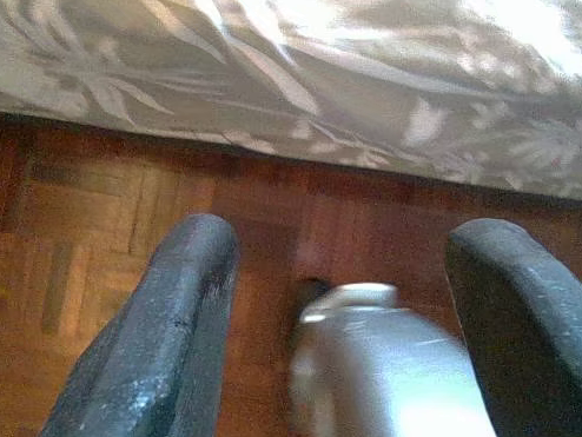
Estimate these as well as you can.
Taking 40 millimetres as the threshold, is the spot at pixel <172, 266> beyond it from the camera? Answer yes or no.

Yes.

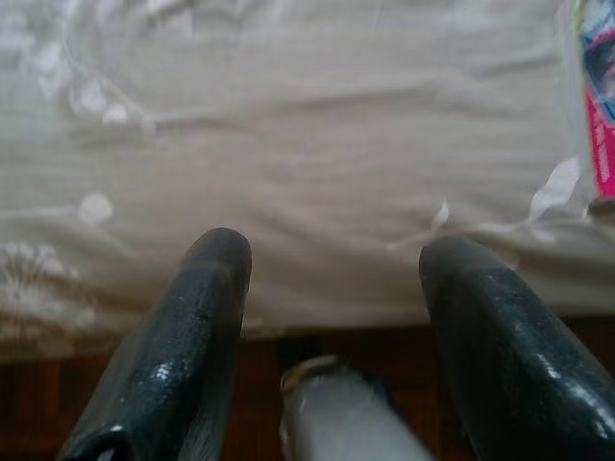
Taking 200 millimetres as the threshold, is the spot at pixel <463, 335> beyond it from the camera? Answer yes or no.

No.

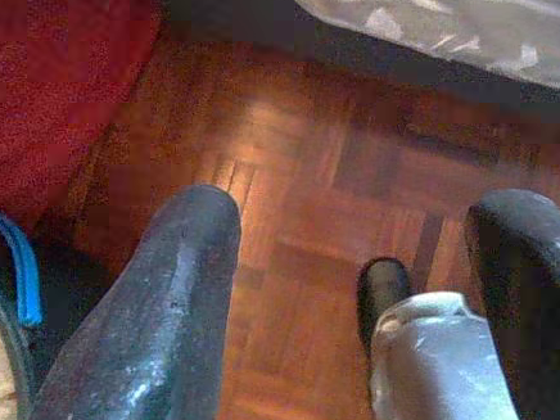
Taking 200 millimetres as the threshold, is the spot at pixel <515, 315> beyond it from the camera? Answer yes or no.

No.

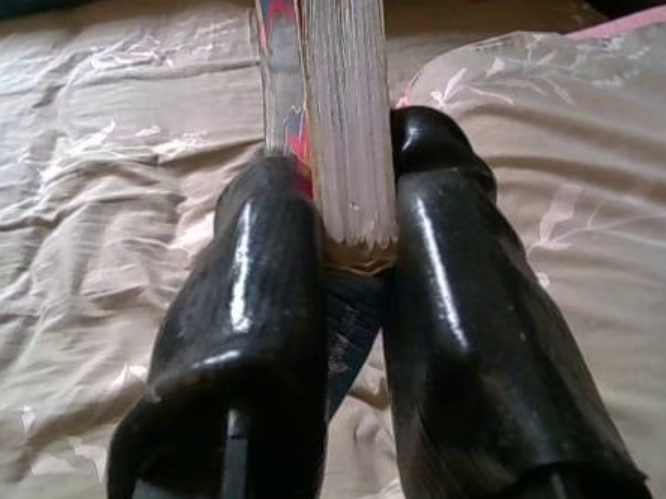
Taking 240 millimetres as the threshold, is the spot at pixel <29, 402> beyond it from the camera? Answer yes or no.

Yes.

